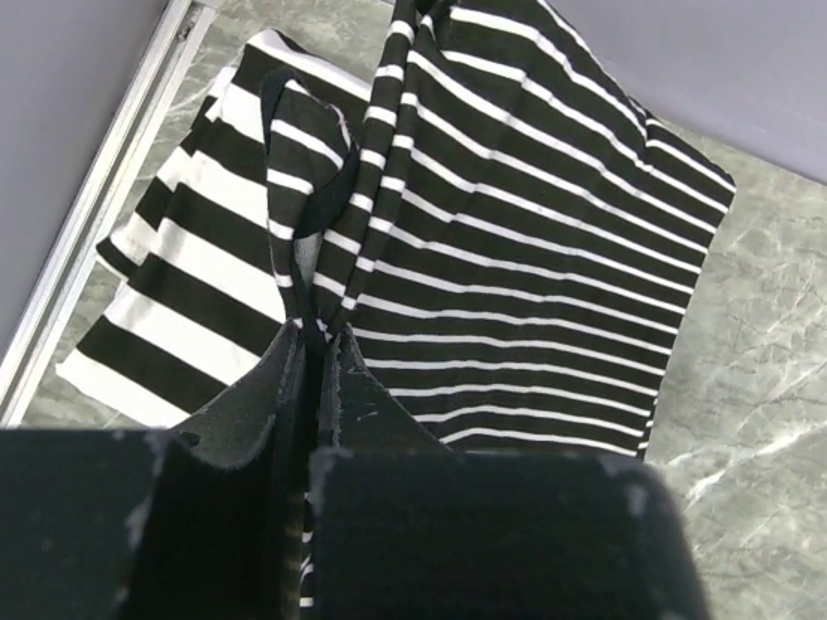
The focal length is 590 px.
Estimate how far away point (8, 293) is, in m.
0.325
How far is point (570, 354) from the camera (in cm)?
24.0
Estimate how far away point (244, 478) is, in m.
0.045
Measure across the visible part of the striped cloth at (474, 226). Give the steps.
True size ≈ 24.5 cm
Opposite edges: (194, 130), (688, 300)
Apparent size = sqrt((688 - 194)^2 + (300 - 130)^2) = 522 px
